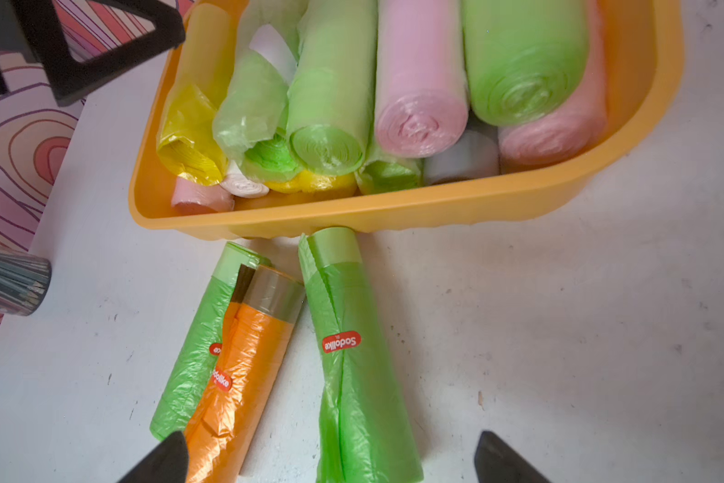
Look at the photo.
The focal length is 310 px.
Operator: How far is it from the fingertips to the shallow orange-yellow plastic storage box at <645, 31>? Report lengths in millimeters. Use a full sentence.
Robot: Right now, the shallow orange-yellow plastic storage box at <645, 31> is 202 mm from the gripper tips.
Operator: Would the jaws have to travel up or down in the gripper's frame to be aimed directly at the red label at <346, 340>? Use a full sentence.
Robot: For pointing at the red label at <346, 340>, the required vertical shift in the end effector's frame is down.
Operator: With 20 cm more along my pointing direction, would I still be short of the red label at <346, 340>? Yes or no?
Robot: no
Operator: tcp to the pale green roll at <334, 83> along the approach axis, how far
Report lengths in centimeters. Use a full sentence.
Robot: The gripper's remaining advance to be level with the pale green roll at <334, 83> is 13.3 cm.
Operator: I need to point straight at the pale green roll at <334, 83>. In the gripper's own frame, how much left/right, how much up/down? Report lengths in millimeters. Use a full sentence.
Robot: To center the pale green roll at <334, 83> on the tool axis, the gripper moves 1 mm to the right and 100 mm up.
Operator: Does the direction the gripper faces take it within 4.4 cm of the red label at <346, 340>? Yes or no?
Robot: yes
